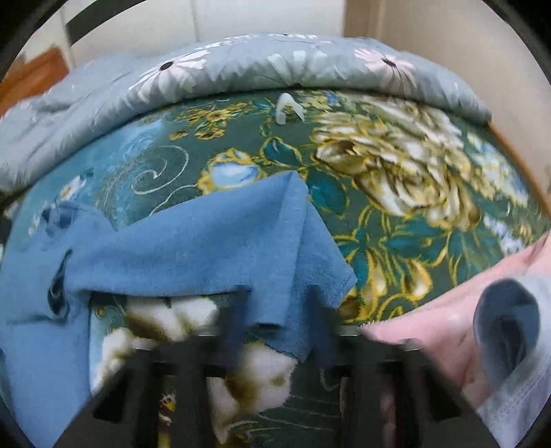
Which one is closer to the lens, point (95, 234) or point (319, 72), in this image?
point (95, 234)
What's the distance from my viewpoint to point (139, 184)? Use meters. Digits only.
0.208
Please tell me the depth of point (339, 123) as seen from the camera. Use meters. Digits only.
0.242
What's the camera-distance offset of point (251, 58) beyond point (272, 187)? Use meters. Digits only.
0.112
